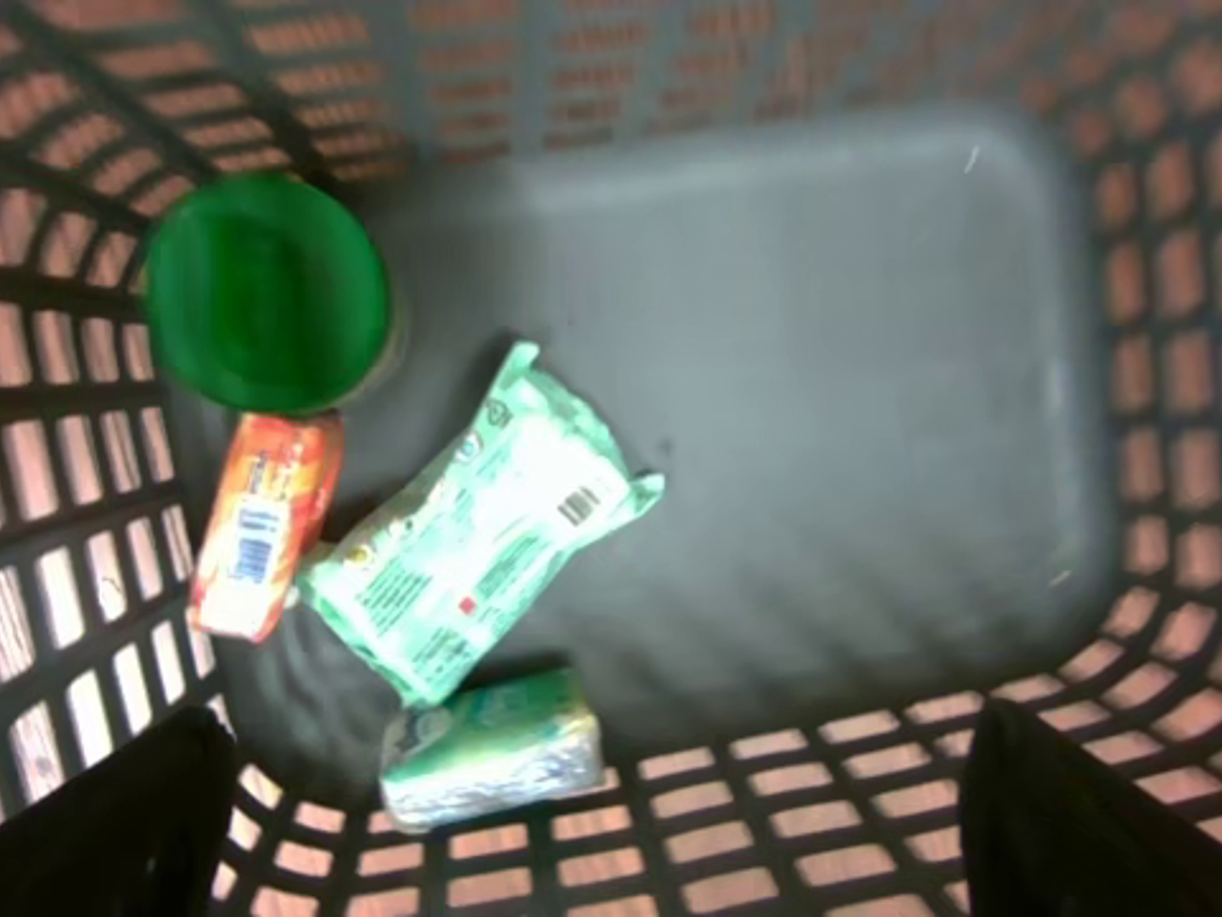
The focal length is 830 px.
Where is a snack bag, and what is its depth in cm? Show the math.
Pixel: (281, 467)
Edge pixels: (215, 508), (315, 537)
Size in pixels = √((315 − 215)² + (537 − 508)²) = 104 px
Actual size ≈ 3.3 cm
Depth = focal length × actual size / size in pixels = 830 × 3.3 / 104 = 26.3 cm
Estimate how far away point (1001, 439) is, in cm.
33.4
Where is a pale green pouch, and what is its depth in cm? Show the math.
Pixel: (428, 582)
Edge pixels: (354, 648), (595, 413)
Size in pixels = √((595 − 354)² + (648 − 413)²) = 337 px
Actual size ≈ 12.0 cm
Depth = focal length × actual size / size in pixels = 830 × 12.0 / 337 = 29.6 cm
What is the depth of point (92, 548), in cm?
23.8
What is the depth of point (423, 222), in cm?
30.6
